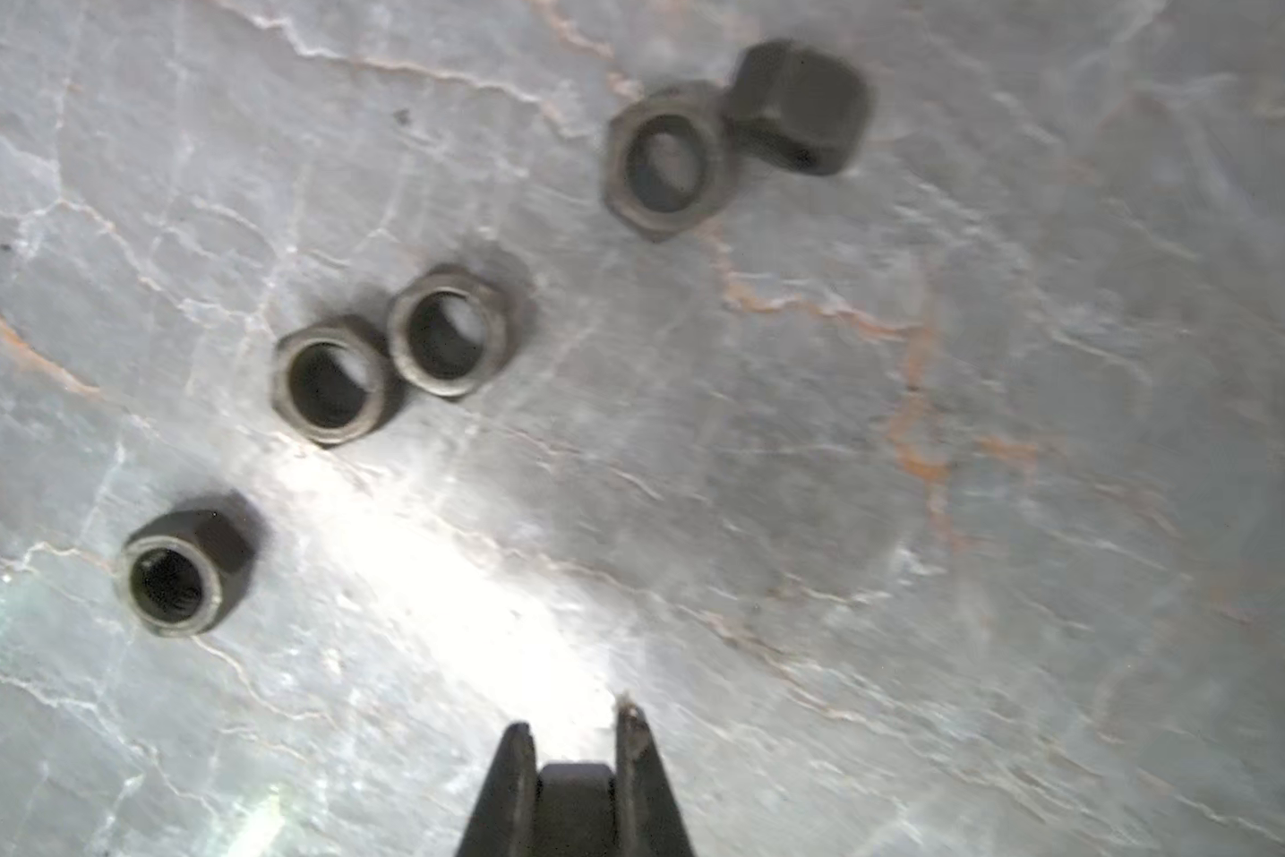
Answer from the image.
If the dark nut located at (446, 359) were moved slightly leftward in the frame, would it get farther from the black nut located at (184, 568) in the image?
=> no
If the camera were centred on the dark nut located at (446, 359) and should pan to centre the black nut located at (184, 568), which pan direction would be an error, left or right?
=> right
If this picture were rotated 90 degrees counterclockwise, which of the black nut located at (184, 568) or the dark nut located at (446, 359) would be further left?
=> the dark nut
